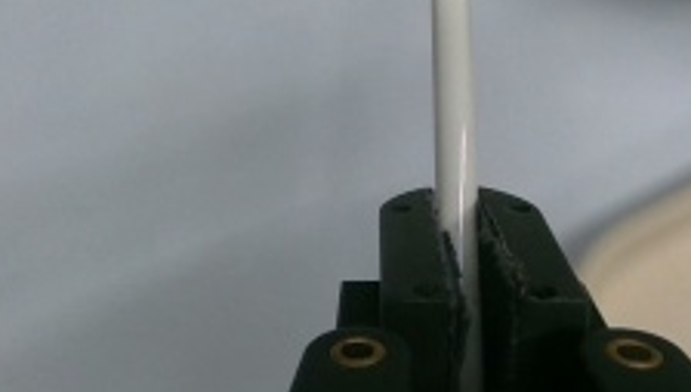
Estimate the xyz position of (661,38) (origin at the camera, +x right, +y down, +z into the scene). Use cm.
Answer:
(9.5, -4.7, 19.4)

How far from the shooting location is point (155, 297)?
167 millimetres

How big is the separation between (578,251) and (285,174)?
0.258 ft

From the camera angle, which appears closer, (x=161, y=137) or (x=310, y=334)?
(x=310, y=334)

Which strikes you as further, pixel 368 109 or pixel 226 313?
pixel 368 109

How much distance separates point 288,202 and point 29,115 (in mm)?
74

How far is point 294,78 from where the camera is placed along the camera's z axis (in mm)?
189

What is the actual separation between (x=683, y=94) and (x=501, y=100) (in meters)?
0.05

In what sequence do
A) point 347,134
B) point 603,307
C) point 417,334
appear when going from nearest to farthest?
1. point 417,334
2. point 603,307
3. point 347,134

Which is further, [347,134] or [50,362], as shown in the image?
[347,134]

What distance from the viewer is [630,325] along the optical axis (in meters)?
0.16

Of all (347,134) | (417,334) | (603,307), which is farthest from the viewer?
(347,134)

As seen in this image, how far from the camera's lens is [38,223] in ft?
0.57

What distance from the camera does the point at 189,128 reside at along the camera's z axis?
18.4cm

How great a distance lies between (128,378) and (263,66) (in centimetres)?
8.9

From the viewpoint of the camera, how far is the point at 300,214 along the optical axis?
175mm

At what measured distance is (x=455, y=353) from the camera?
0.249 feet

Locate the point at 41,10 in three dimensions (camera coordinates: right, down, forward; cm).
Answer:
(-8.7, -5.3, 19.9)

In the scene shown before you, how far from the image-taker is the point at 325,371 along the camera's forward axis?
6.8 cm

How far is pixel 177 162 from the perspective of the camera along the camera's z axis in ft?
0.59

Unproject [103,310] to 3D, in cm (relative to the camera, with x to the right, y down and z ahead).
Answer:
(-5.8, 2.8, 16.6)

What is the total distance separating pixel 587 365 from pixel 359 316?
0.03 m

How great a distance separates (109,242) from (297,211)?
4.7 centimetres
